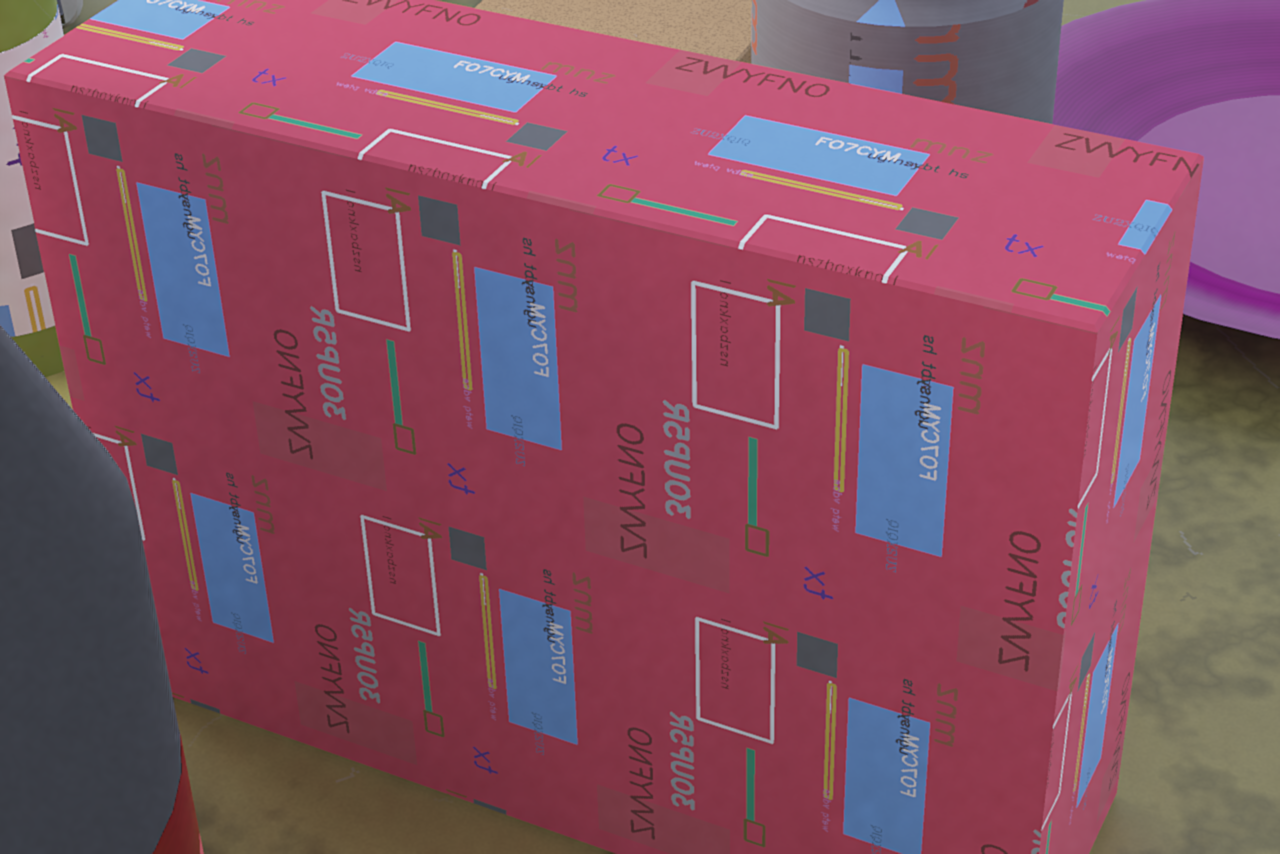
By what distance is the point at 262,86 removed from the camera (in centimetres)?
42.1

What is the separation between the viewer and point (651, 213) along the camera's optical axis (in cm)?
38.0

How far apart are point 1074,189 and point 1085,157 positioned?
0.01 meters

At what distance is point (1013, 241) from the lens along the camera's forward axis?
370 mm

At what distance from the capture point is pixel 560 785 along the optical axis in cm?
46.7

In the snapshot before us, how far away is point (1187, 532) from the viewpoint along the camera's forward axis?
555 mm

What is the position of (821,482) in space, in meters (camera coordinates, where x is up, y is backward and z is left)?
(-0.010, -0.390, -0.031)

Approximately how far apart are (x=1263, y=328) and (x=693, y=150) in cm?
24.9

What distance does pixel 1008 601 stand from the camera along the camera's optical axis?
1.265ft

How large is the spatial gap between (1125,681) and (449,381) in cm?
15.0

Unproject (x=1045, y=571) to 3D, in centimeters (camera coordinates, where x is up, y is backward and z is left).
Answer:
(-2.4, -37.8, -6.8)

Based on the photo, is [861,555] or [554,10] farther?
[554,10]

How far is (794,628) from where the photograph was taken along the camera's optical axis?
412mm

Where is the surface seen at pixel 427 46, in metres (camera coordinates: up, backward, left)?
(0.073, -0.433, 0.041)

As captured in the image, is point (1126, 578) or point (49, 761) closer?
point (49, 761)

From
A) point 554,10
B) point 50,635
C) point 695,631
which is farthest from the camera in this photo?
point 554,10

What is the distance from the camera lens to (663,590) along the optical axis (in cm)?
42.2

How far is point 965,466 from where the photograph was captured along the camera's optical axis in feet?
1.23

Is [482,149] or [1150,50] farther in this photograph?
[1150,50]

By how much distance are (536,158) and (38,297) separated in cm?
25.6

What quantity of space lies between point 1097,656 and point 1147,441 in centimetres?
4.1

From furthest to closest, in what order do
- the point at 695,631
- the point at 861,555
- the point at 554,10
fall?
1. the point at 554,10
2. the point at 695,631
3. the point at 861,555

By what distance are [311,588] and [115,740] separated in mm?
214
